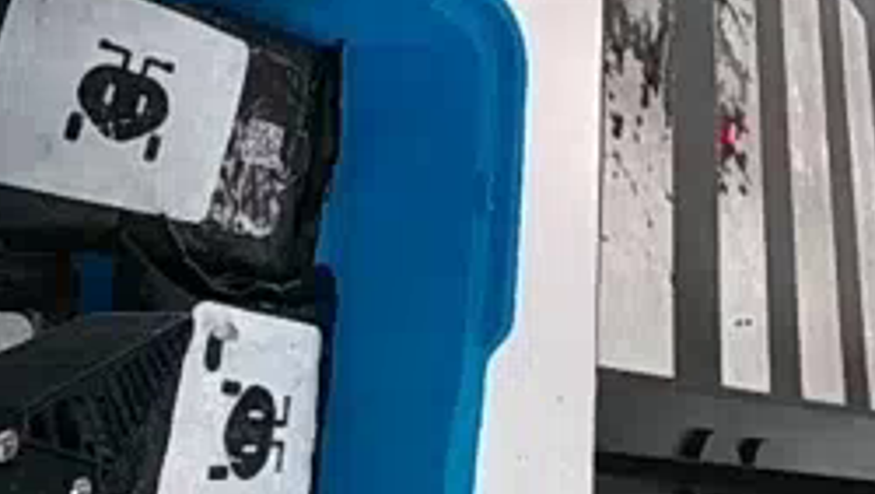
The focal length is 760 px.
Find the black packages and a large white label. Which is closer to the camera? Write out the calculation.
Black packages: at (302, 99), depth ≈ 25.7 cm
Large white label: at (22, 127), depth ≈ 18.7 cm
Comparison: 18.7 < 25.7
Closer to the camera: large white label
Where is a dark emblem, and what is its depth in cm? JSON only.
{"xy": [124, 99], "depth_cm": 20.5}
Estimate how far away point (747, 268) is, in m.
2.567
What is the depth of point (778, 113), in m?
3.031
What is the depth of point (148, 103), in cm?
21.0
